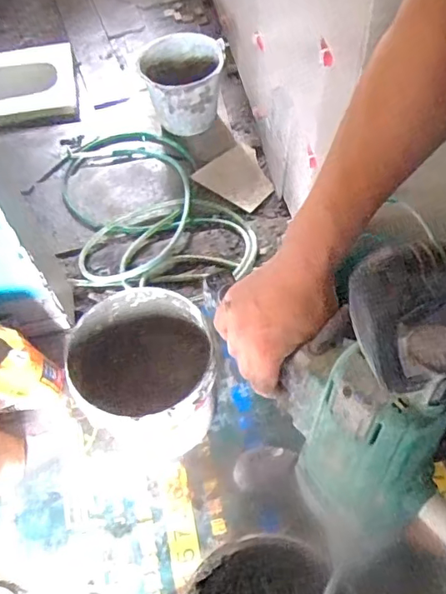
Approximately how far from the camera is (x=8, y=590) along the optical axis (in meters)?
1.129

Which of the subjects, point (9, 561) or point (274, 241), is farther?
point (274, 241)

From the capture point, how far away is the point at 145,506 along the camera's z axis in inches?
47.90

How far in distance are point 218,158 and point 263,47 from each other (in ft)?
1.265

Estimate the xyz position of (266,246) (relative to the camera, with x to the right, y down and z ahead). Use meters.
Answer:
(0.142, -0.163, 1.701)

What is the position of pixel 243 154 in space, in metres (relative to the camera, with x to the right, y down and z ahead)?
(0.073, -0.514, 1.904)

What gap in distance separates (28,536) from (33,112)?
1.522 m

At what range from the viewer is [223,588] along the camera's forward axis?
844 mm

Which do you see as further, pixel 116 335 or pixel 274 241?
pixel 274 241

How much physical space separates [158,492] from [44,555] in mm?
290

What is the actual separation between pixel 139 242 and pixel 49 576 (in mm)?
1001

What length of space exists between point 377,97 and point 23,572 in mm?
1224

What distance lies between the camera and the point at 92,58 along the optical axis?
2.237 metres

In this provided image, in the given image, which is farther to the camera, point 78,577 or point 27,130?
point 27,130

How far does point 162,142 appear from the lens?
1957 mm

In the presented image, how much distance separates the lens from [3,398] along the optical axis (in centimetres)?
123.8

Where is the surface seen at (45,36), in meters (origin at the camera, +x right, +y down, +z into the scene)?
(-0.736, -1.077, 2.210)

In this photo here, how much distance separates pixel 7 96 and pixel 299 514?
6.170ft

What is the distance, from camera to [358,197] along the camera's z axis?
39.9cm

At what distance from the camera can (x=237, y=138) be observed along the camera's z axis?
194.9 centimetres

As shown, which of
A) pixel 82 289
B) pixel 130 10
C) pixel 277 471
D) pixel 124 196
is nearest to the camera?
pixel 277 471

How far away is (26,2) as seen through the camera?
227.4cm

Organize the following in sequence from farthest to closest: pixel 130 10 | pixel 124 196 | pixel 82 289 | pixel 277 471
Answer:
pixel 130 10
pixel 124 196
pixel 82 289
pixel 277 471
